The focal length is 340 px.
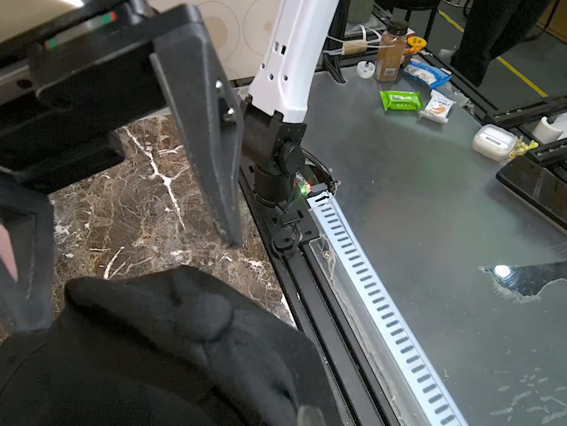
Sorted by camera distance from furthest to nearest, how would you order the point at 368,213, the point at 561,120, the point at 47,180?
the point at 561,120, the point at 368,213, the point at 47,180

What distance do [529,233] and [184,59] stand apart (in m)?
0.577

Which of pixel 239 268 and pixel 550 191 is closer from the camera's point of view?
pixel 239 268

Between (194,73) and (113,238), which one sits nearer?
(194,73)

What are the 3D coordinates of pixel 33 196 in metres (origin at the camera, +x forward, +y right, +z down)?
(0.184, -0.134, -0.008)

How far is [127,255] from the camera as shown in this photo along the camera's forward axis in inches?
18.32

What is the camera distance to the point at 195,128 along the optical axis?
13.4 centimetres

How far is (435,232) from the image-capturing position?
1.675 ft

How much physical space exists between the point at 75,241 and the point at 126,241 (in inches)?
2.70

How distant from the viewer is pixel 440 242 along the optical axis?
1.643 ft

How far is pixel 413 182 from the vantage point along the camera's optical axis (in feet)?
1.875

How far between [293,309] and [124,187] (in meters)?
0.323

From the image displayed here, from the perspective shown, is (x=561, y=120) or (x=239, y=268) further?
(x=561, y=120)

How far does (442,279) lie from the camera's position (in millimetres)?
461

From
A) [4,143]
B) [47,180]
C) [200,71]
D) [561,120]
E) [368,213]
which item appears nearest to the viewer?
[200,71]

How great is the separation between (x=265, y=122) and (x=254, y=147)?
0.033 metres

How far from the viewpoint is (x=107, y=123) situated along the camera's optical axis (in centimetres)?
17.4

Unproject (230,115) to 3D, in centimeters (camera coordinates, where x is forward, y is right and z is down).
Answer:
(16.6, -2.6, -4.3)

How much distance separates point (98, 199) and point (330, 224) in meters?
0.355

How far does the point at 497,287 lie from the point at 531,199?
17.6 centimetres

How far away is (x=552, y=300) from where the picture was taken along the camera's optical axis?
0.450m

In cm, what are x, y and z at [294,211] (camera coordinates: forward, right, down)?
(50.8, 1.7, 0.0)

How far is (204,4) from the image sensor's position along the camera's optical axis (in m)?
0.623
